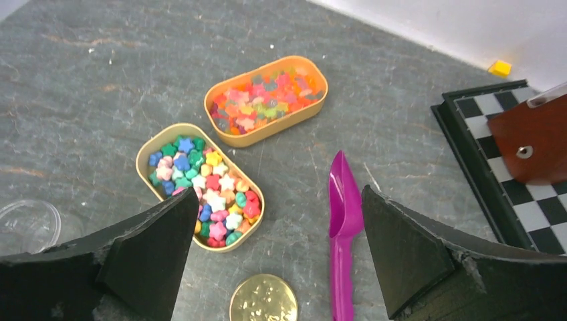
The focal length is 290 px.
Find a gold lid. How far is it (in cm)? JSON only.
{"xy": [263, 301], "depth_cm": 35.2}
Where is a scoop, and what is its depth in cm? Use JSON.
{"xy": [345, 200], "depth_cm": 35.9}
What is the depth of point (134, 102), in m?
0.473
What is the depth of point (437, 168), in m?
0.449
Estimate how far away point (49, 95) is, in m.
0.471
